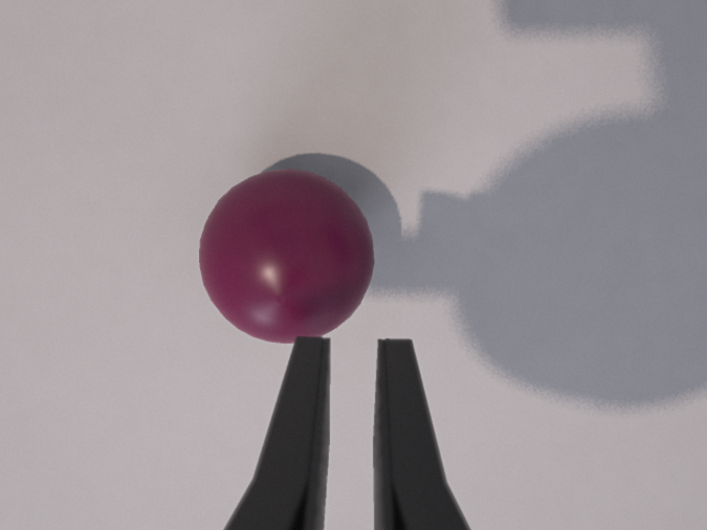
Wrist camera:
**if the hand moves 0.04 m straight ahead, does it still fall short of the spot at pixel 175,235
Reply YES or NO.**
YES

**How far off are the gripper fingertips from the ball at 286,256 in metres? Round it.**
0.04 m in a straight line.

**After going 0.03 m forward, am I still short of the spot at pixel 338,61? Reply YES or NO.**
YES

**In this camera frame, is the spot at pixel 145,450 above or below where the gripper is pointing, i.e. should it move up or down?**
Nudge it down.

**Which way, up or down in the wrist camera picture, should the jaws move so they point straight at the spot at pixel 338,61?**
Go up.

**How much does the wrist need to advance for the fingertips to be even with the spot at pixel 145,450 in metres? Round it.**
0.07 m.

